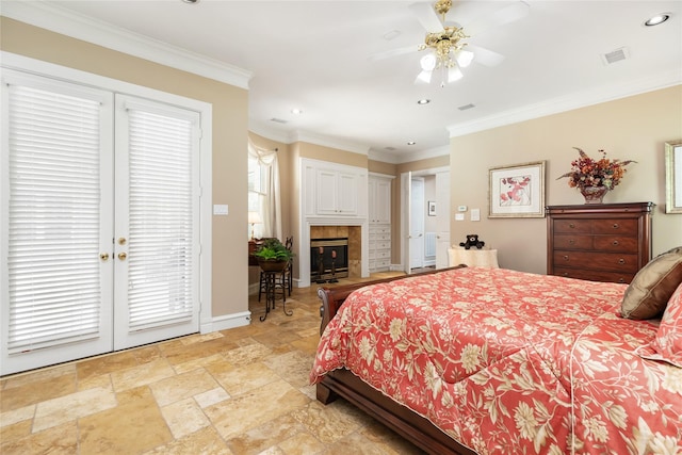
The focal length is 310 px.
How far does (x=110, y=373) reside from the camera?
2.36m

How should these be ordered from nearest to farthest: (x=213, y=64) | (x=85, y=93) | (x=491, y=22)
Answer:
(x=491, y=22) → (x=85, y=93) → (x=213, y=64)

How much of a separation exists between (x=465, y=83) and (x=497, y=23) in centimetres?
163

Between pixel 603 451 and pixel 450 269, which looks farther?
pixel 450 269

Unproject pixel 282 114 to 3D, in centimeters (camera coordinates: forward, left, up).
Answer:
(465, 89, 172)

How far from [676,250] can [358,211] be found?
531 cm

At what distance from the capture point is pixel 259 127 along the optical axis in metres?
5.17

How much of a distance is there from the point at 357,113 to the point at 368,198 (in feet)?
8.23

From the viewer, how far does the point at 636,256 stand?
302 centimetres

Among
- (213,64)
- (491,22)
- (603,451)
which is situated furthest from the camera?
(213,64)

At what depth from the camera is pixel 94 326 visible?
2.62 m

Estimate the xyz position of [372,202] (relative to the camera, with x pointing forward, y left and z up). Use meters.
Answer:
(7.16, -0.74, 0.57)

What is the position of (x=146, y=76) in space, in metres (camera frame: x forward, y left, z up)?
(2.87, 1.83, 1.42)

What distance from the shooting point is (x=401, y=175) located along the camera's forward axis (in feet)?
24.7

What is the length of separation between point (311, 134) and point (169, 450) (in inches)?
195

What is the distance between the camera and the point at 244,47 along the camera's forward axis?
291cm

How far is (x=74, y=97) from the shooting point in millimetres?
2533

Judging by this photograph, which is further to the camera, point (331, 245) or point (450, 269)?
point (331, 245)

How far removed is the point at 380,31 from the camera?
2.64 m

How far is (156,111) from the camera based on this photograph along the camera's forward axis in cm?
291

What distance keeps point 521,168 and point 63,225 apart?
524 centimetres

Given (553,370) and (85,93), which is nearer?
(553,370)

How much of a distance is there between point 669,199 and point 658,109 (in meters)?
1.02
